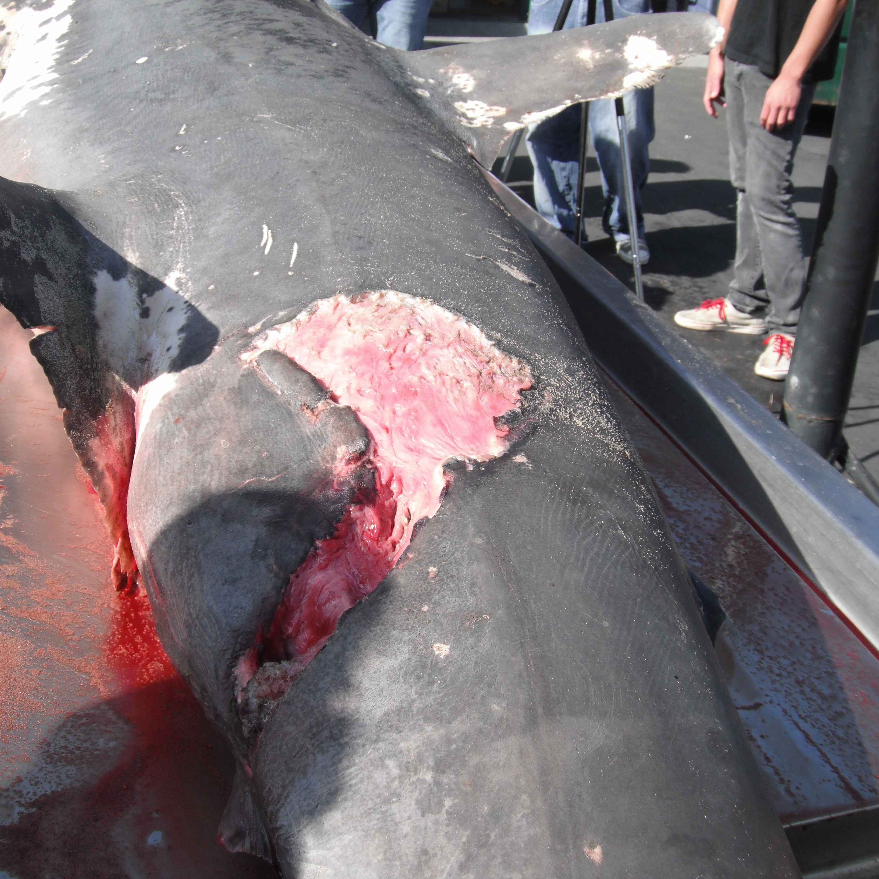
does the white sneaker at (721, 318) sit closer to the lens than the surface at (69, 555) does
no
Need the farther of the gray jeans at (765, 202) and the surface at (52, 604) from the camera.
the gray jeans at (765, 202)
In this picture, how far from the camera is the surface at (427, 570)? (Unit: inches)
48.7 in
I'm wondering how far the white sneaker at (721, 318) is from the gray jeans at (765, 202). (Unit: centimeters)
52.4 cm
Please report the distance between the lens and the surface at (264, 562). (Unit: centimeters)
130.2 cm
